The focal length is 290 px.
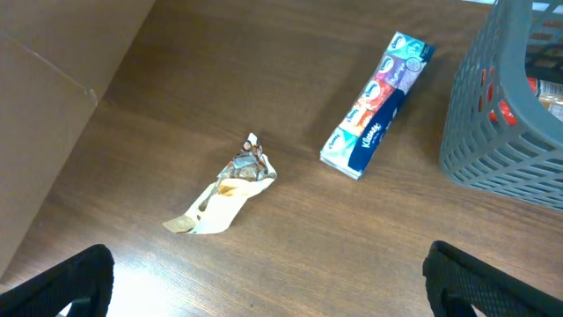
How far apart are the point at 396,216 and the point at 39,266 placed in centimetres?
64.4

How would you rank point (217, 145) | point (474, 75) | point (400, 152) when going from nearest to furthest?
point (474, 75) → point (400, 152) → point (217, 145)

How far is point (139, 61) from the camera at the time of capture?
2.093 ft

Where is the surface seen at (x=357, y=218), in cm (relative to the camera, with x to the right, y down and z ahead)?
(12.4, 9.8, 47.1)

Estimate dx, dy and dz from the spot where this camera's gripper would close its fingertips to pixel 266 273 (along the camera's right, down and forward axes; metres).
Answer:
(-0.025, 0.152, 0.369)

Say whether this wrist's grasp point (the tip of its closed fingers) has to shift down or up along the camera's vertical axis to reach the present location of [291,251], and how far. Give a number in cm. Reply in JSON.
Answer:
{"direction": "down", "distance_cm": 11.7}

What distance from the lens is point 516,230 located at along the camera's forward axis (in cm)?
43.3

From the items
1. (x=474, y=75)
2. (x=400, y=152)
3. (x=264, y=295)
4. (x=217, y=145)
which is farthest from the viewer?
(x=217, y=145)

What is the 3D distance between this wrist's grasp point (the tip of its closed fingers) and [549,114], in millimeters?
236

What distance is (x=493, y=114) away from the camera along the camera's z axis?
0.879ft

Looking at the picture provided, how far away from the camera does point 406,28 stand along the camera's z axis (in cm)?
56.9

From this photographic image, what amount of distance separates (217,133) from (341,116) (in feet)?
0.78

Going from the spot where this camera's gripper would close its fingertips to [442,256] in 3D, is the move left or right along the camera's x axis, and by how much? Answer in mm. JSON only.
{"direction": "right", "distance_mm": 50}

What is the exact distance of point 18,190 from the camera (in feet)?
1.66

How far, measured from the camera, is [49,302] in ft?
0.21

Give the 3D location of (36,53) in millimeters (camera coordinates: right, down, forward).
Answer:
(-407, -176, 469)

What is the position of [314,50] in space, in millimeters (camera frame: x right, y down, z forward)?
(66, -222, 583)

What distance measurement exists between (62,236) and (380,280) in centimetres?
57.6

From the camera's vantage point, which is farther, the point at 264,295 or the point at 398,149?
the point at 398,149

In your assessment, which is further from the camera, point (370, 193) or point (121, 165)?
point (121, 165)

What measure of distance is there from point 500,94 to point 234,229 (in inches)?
16.10

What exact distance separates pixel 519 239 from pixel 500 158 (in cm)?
22.3

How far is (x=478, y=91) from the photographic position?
0.32 m

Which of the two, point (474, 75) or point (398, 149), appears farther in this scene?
point (398, 149)

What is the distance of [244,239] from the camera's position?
1.593 ft

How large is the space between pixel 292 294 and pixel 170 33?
0.61 meters

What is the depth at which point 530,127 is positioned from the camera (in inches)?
8.32
